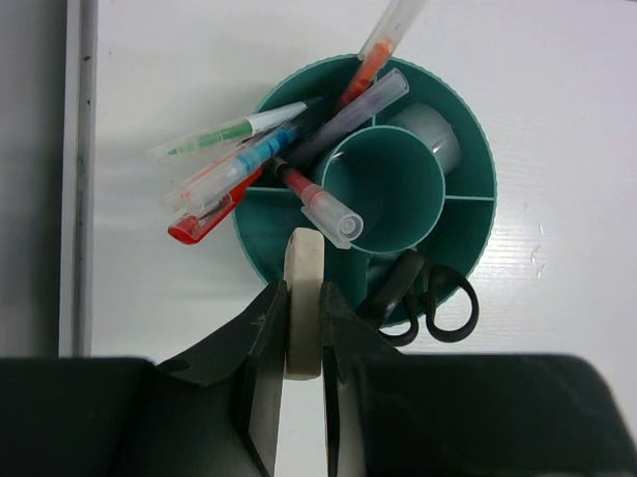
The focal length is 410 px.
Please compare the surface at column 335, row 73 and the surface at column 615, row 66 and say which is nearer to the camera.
the surface at column 335, row 73
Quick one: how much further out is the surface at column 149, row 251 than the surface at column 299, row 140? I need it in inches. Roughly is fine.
3 in
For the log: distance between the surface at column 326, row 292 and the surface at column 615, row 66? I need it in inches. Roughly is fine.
14 in
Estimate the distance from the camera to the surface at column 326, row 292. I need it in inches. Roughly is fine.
5 in
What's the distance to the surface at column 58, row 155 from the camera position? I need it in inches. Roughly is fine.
15 in
